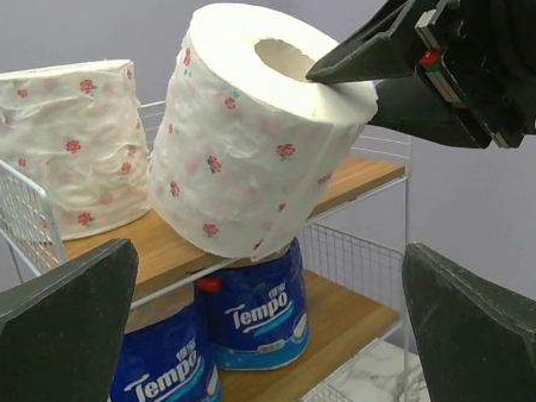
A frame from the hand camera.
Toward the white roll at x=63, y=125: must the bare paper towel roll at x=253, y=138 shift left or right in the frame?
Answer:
left
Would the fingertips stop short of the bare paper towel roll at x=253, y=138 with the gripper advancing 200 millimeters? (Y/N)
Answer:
N
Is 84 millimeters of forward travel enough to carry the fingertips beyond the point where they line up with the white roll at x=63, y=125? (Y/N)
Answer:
N
